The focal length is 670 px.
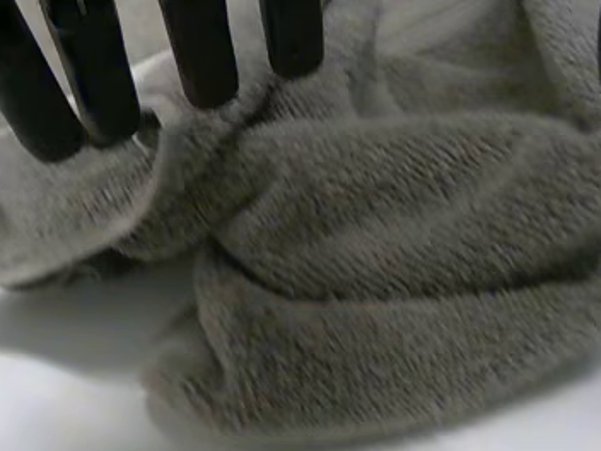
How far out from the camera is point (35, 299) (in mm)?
321

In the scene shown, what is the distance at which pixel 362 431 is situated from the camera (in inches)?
7.53

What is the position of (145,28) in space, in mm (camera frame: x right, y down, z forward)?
(-192, -244, 849)

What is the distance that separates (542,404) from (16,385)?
7.73 inches

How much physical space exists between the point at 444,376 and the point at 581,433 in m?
0.04

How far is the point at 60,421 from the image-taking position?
0.23m

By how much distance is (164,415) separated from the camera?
223 millimetres

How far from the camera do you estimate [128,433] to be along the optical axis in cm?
21.9

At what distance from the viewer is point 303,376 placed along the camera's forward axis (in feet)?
0.66

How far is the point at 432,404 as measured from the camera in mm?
191

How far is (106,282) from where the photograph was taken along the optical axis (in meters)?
0.32

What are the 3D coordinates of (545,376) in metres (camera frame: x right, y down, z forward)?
(0.074, 0.045, 0.199)

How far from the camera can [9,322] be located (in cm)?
30.8

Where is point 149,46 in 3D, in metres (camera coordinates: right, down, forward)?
(-0.189, -0.222, 0.854)

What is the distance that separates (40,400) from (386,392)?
13.6cm
